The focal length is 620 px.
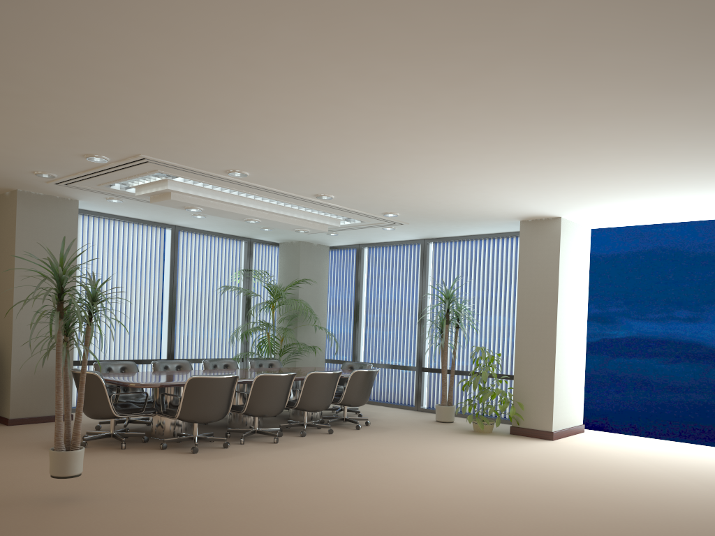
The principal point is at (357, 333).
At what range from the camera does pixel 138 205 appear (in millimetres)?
8697

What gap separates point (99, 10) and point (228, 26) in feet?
2.18

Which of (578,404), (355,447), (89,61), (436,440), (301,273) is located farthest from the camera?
(301,273)

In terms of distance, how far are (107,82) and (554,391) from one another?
21.5 ft

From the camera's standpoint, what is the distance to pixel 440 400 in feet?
35.0

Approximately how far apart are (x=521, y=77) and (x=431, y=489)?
3476 mm

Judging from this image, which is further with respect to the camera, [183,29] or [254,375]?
[254,375]

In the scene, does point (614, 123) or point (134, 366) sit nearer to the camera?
point (614, 123)

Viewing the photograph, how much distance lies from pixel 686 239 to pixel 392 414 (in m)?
27.2

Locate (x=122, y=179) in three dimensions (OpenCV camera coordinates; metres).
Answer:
(-2.71, -1.77, 7.09)

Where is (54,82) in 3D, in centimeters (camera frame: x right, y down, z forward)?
(-209, -173, 424)

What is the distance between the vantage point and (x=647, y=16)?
3071 millimetres

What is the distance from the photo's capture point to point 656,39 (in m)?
3.30

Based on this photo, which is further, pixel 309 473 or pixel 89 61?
pixel 309 473

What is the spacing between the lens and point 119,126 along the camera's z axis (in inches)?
203

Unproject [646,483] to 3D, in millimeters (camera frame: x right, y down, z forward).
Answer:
(2865, 1487, 6110)

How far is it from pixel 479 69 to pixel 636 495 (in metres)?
4.04

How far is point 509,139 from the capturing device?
511 centimetres

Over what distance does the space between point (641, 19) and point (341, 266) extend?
30.9 ft

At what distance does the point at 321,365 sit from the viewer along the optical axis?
1223 centimetres

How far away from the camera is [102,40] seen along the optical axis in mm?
3565

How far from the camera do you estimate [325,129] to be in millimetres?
5025

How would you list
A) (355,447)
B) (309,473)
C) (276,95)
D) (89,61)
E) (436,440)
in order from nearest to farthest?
(89,61) → (276,95) → (309,473) → (355,447) → (436,440)
